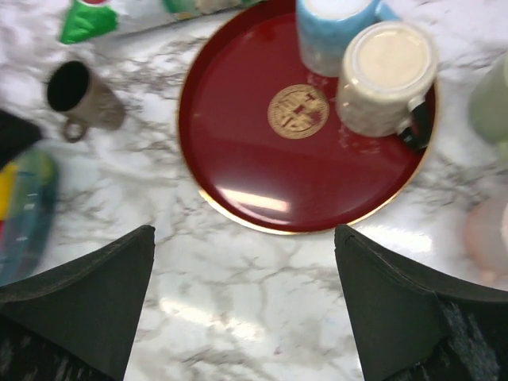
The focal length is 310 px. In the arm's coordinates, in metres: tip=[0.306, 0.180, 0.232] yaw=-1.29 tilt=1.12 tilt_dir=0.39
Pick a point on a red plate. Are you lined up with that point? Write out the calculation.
Red plate: at (311, 176)
Going straight down, the gripper lands at: (293, 252)
Error right in the picture ≈ 0.025 m
Error up in the picture ≈ 0.086 m
Picture right, in the arm's axes = (cos(yaw), sin(yaw)) = (cos(-1.29), sin(-1.29)) = (0.277, -0.961)
Picture up, in the arm's axes = (-sin(yaw), cos(yaw)) = (0.961, 0.277)
Move = error right · picture right + error up · picture up = 0.025 · (0.277, -0.961) + 0.086 · (0.961, 0.277) = (0.090, 0.000) m
Target = tip + move = (0.306, 0.180) + (0.090, 0.000) = (0.396, 0.180) m
Distance to move = √(0.090² + 0.000²) = 0.090 m
Lined up (within 0.02 m)? 0.090 ≥ 0.02, so no
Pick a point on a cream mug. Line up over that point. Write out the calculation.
Cream mug: at (390, 61)
Going straight down, the gripper lands at: (293, 252)
Error right in the picture ≈ 0.106 m
Error up in the picture ≈ 0.164 m
Picture right, in the arm's axes = (cos(yaw), sin(yaw)) = (cos(-1.29), sin(-1.29)) = (0.277, -0.961)
Picture up, in the arm's axes = (-sin(yaw), cos(yaw)) = (0.961, 0.277)
Move = error right · picture right + error up · picture up = 0.106 · (0.277, -0.961) + 0.164 · (0.961, 0.277) = (0.187, -0.056) m
Target = tip + move = (0.306, 0.180) + (0.187, -0.056) = (0.493, 0.124) m
Distance to move = √(0.187² + (-0.056)²) = 0.195 m
Lined up before moving (within 0.02 m)? 0.195 ≥ 0.02, so no
